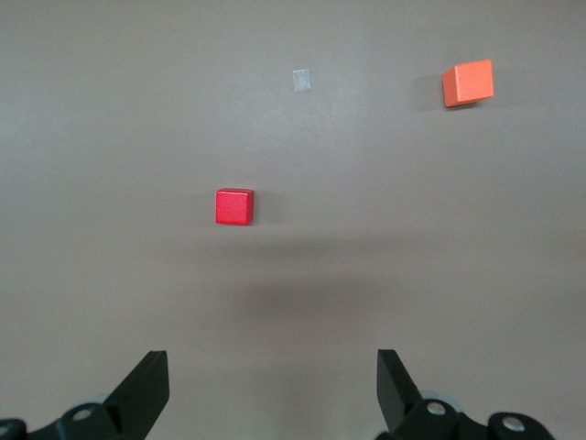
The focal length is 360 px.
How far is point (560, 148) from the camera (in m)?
0.53
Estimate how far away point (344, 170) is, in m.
0.55
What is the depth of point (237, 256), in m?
0.58
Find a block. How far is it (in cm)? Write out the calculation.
Pixel: (467, 82)
Edge pixels: (464, 64), (471, 101)
Apparent size = √((471 - 464)² + (101 - 64)²) = 38 px
Physical size ≈ 5.1 cm
Distance from the camera = focal length × physical size / apparent size = 360 × 5.1 / 38 = 48.3 cm
